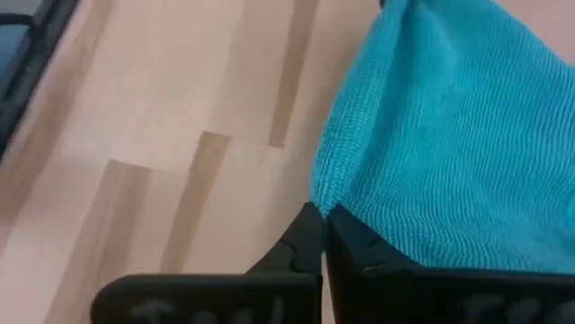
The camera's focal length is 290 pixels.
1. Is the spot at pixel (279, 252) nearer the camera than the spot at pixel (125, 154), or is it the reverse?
The spot at pixel (279, 252), by the look of it.
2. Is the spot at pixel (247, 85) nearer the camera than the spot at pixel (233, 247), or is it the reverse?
The spot at pixel (233, 247), by the look of it.
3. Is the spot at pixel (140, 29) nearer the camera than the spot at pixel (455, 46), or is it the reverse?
The spot at pixel (455, 46), by the look of it.
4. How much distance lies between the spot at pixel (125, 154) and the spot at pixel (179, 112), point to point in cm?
My estimate is 3.5 centimeters.
